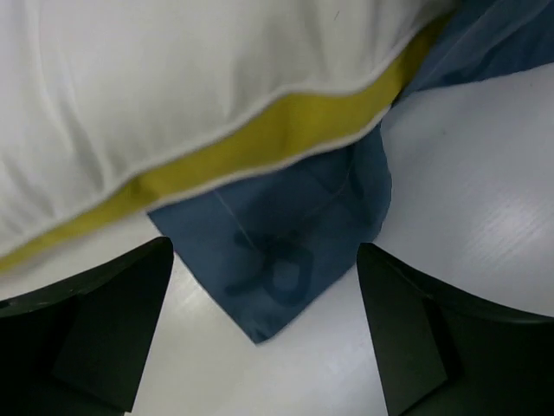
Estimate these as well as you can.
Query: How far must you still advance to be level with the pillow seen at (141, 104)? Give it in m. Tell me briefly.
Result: Close to 0.032m.
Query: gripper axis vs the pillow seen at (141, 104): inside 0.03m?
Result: Nope.
